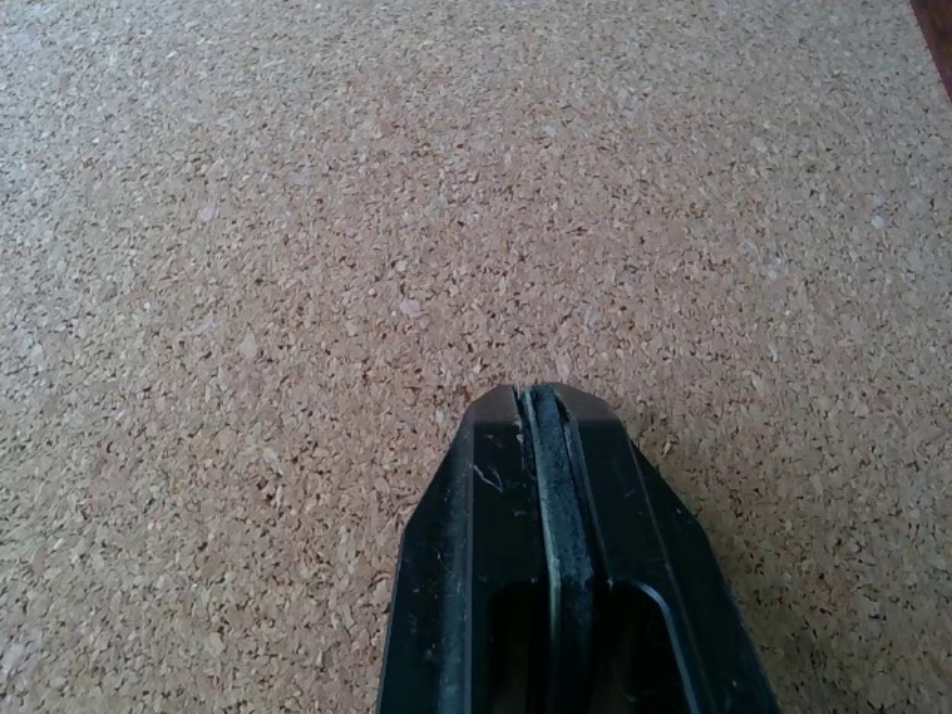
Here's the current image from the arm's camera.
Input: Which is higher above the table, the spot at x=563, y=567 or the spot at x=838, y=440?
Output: the spot at x=563, y=567
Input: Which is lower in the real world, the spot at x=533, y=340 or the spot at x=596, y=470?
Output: the spot at x=533, y=340
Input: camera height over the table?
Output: roughly 4 inches
